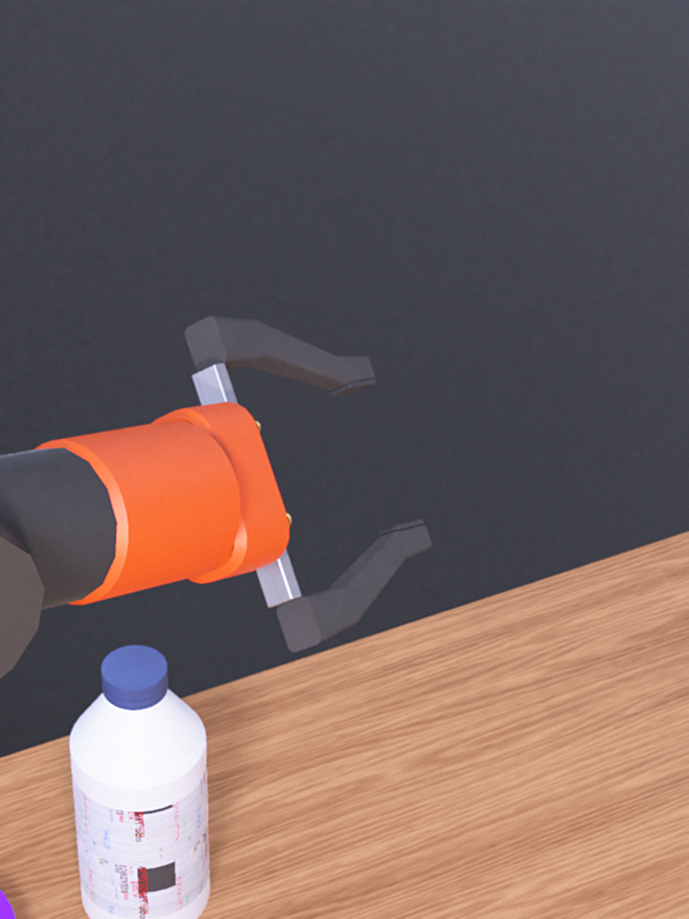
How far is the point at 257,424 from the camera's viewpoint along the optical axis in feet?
2.56

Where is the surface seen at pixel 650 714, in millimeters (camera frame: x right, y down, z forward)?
(167, 139, 1226)

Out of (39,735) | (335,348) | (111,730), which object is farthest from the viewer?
(335,348)

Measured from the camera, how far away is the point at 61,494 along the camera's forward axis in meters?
0.69

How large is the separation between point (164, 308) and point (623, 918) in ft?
5.44

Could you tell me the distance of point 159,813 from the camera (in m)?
1.04

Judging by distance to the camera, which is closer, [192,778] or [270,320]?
[192,778]

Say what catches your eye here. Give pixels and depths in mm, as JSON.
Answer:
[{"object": "bottle", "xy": [141, 795], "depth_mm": 1034}]

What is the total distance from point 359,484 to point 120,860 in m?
1.37

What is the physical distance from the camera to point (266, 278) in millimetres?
2735

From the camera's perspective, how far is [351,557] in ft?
7.61

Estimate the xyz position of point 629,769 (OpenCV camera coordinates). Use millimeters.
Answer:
(151, 165, 1193)

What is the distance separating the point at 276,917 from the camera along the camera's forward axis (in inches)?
43.62

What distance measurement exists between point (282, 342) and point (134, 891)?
36.4 cm

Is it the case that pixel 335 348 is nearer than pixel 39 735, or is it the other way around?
pixel 39 735

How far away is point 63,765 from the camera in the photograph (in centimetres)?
118.8

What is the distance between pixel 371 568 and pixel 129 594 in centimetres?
147.1

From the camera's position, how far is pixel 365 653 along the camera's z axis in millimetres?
1261
